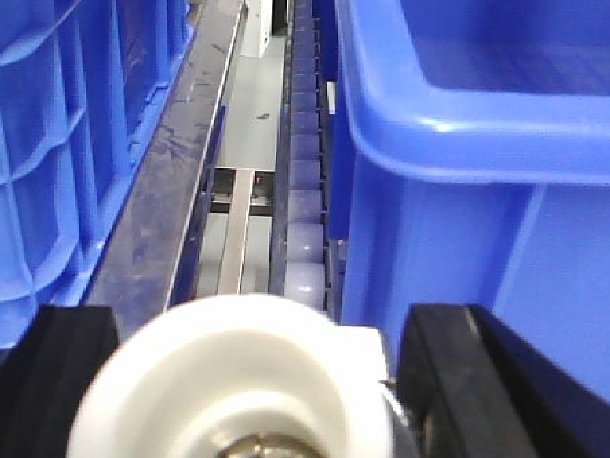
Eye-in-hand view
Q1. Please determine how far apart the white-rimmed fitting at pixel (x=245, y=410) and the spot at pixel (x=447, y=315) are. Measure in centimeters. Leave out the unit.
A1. 3.4

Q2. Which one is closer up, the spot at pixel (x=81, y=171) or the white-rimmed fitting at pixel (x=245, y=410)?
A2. white-rimmed fitting at pixel (x=245, y=410)

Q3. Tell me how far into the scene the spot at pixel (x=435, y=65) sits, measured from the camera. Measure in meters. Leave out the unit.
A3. 0.562

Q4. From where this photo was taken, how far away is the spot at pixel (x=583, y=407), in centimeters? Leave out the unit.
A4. 8.3

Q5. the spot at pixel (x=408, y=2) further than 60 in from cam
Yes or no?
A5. no

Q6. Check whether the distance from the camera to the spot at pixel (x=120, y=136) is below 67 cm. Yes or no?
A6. yes

